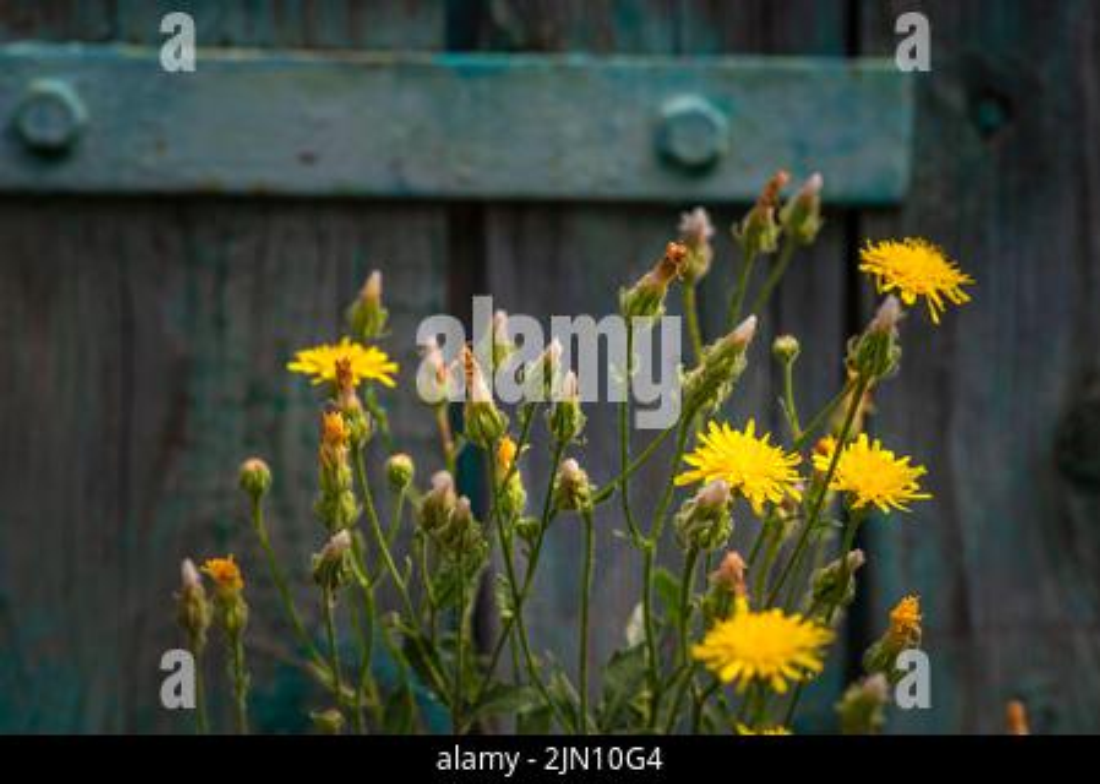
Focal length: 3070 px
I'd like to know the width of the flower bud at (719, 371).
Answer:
8 mm
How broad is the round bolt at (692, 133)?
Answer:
21 mm
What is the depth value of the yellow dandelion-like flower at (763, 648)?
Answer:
584 mm
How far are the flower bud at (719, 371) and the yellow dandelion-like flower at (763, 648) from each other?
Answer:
80 mm
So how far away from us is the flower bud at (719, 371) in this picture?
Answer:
643 mm
